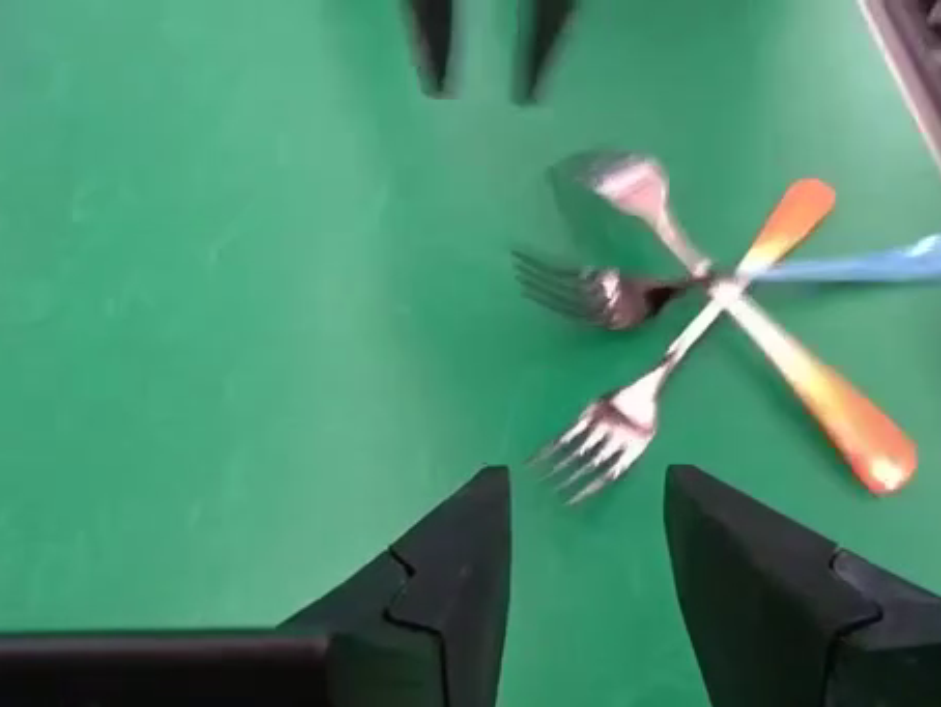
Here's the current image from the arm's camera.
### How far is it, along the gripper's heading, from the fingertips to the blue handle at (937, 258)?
194 mm more.

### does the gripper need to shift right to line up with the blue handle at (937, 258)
yes

